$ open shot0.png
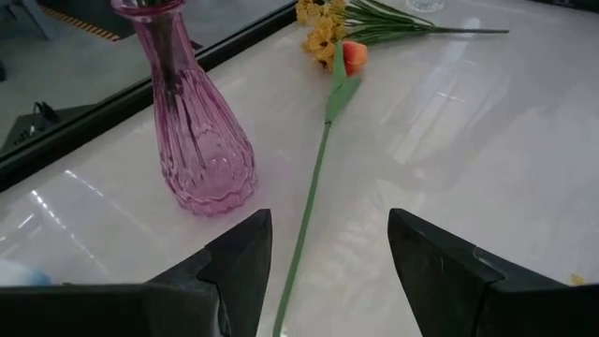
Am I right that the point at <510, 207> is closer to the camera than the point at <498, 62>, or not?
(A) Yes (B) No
A
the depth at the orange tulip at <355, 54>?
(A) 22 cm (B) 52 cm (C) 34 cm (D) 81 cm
C
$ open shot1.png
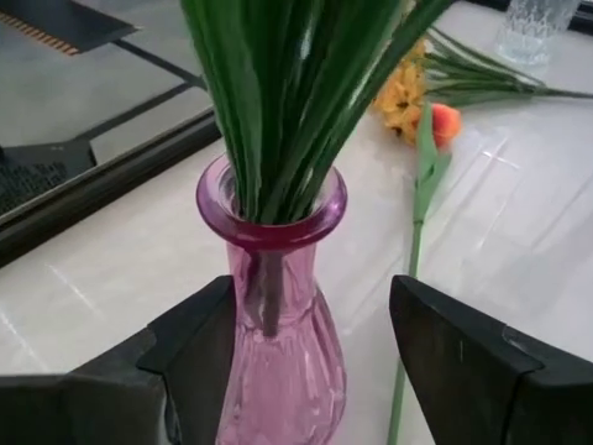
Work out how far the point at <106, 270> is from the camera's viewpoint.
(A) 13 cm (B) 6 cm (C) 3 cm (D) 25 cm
D
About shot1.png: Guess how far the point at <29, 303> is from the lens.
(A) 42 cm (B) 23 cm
B
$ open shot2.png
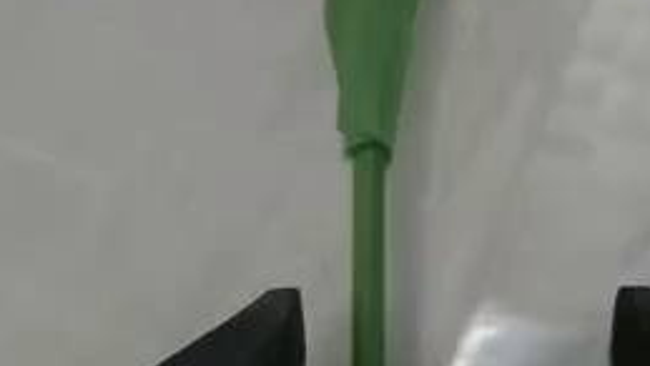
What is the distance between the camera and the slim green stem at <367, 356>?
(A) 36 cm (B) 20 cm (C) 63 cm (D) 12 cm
D
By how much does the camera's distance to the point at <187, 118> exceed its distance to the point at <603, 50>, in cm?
2 cm
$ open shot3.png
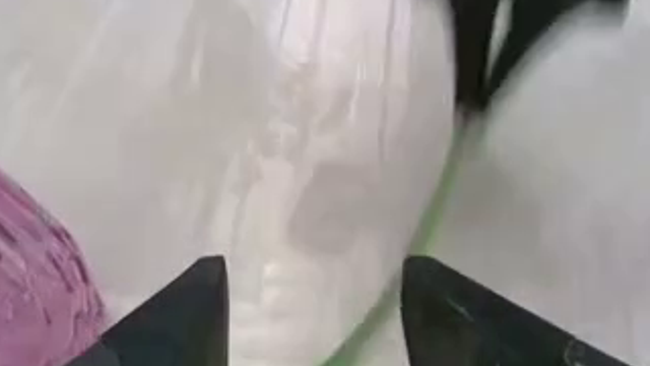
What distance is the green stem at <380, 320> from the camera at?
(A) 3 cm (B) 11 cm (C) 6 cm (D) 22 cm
D
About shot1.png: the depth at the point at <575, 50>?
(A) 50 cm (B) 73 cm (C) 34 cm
A
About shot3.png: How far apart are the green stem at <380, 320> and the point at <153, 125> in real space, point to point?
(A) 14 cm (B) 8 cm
A
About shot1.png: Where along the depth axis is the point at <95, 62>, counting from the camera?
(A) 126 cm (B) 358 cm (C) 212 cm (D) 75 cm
C
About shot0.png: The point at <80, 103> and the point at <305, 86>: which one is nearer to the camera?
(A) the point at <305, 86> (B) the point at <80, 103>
A
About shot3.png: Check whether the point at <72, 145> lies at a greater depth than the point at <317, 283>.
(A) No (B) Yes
B
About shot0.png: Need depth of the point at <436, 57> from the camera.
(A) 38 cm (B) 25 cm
A
